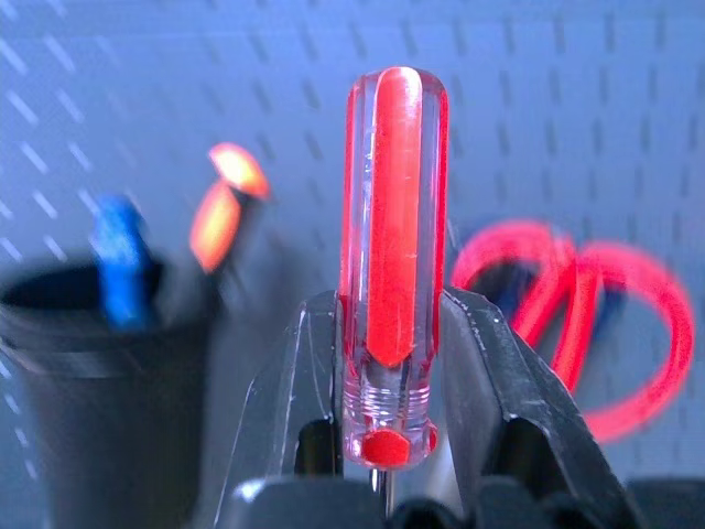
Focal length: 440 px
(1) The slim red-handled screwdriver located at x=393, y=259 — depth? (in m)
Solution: 0.09 meters
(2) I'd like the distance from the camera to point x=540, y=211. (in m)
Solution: 0.26 meters
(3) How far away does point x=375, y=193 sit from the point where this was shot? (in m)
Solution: 0.10 meters
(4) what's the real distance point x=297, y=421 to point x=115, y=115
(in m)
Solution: 0.25 meters
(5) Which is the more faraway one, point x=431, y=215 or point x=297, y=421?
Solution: point x=431, y=215
